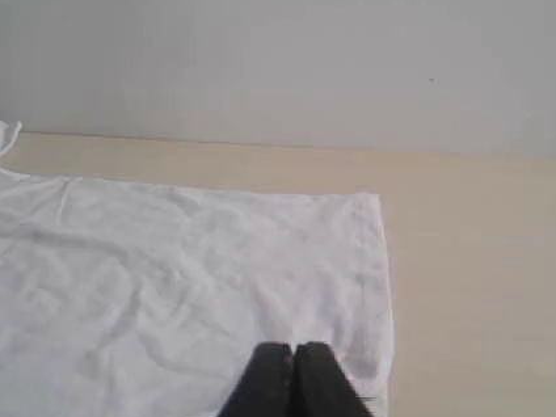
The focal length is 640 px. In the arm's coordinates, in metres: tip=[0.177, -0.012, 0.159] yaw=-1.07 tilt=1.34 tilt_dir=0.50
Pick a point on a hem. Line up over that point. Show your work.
Hem: pixel (382, 295)
Spot straight below the gripper: below the image
Gap right in the image ≈ 0.072 m
Gap up in the image ≈ 0.269 m
Image right, in the arm's axes = (cos(yaw), sin(yaw)) = (cos(-1.07), sin(-1.07)) = (0.480, -0.877)
Image up, in the arm's axes = (-sin(yaw), cos(yaw)) = (0.877, 0.480)
Move = gap right × image right + gap up × image up = 0.072 × (0.480, -0.877) + 0.269 × (0.877, 0.480) = (0.270, 0.066) m
Goal = tip + move = (0.177, -0.012) + (0.270, 0.066) = (0.447, 0.054) m
Distance to move = √(0.270² + 0.066²) = 0.278 m
Lined up already (within 0.02 m)? 0.278 ≥ 0.02, so no
